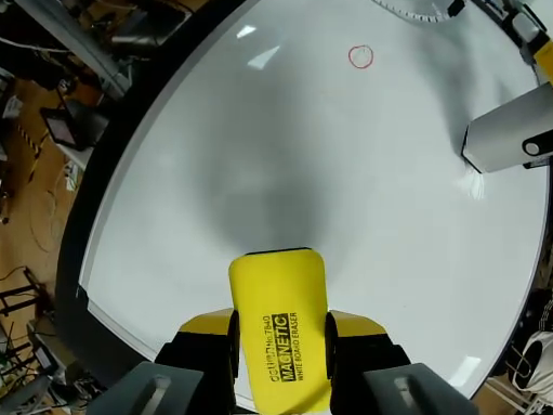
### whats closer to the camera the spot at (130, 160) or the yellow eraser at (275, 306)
the yellow eraser at (275, 306)

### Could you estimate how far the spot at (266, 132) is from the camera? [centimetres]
~18.4 centimetres

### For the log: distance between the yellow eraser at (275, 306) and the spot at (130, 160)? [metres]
~0.186 metres

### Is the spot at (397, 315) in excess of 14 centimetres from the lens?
yes

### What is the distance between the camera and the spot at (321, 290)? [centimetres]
~10.0 centimetres

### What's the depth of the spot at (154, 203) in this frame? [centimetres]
~18.1 centimetres

